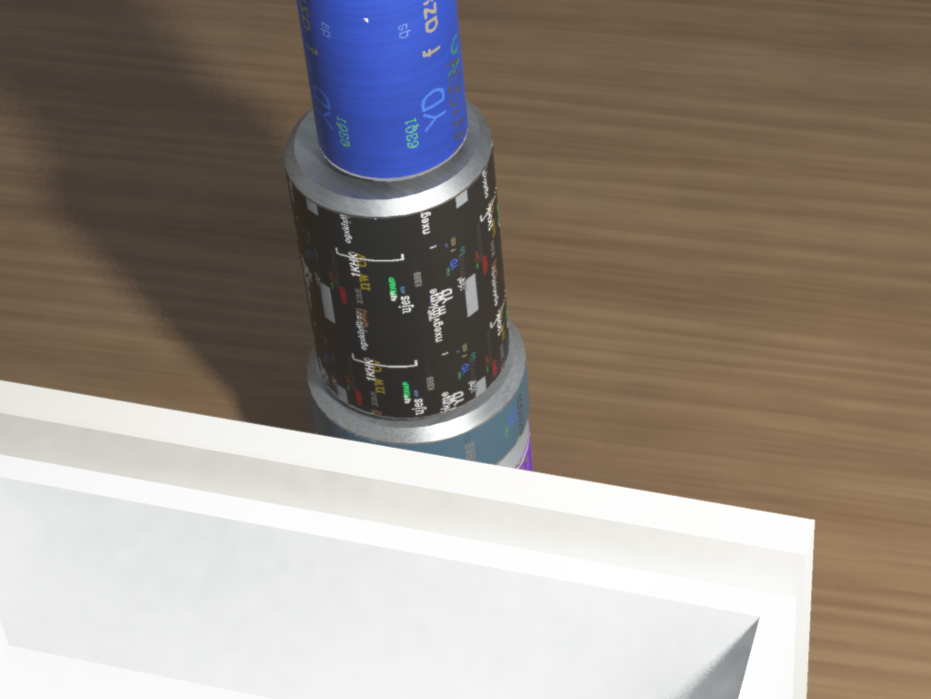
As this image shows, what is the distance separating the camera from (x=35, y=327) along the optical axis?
1051 mm

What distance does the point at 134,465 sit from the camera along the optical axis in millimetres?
680

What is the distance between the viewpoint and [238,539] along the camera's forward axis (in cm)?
67.7

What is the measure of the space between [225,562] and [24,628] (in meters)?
0.092

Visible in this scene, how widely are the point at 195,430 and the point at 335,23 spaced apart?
0.563 feet

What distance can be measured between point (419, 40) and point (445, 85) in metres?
0.026

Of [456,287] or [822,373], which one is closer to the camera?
[456,287]

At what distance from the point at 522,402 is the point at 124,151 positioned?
0.988 ft

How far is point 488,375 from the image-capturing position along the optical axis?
89.6cm

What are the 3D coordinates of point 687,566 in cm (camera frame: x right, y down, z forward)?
(6.0, 5.8, 64.0)

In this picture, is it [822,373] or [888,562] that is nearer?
[888,562]

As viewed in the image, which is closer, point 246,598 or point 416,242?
point 246,598

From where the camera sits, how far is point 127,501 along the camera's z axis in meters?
0.679

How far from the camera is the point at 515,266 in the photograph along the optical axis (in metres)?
1.056

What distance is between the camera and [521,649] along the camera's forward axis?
674 mm

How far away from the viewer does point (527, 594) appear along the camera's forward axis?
2.151ft

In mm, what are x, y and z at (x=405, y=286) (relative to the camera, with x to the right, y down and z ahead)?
(-21, -22, 844)
